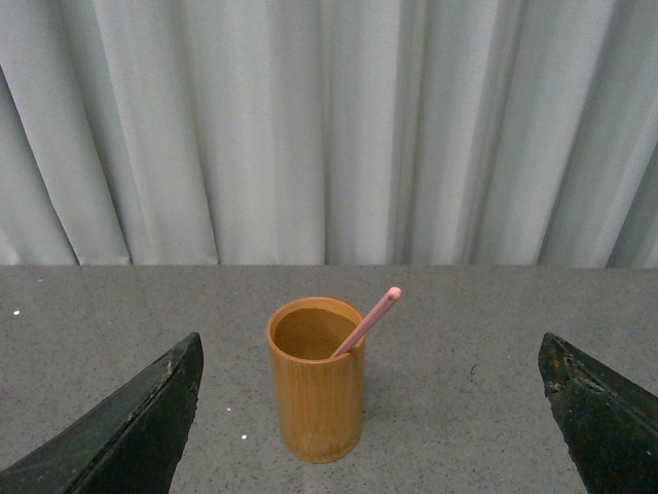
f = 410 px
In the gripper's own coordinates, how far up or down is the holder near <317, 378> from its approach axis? 17.4 cm down
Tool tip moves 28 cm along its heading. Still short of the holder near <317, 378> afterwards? No
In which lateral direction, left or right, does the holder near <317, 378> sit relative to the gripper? left
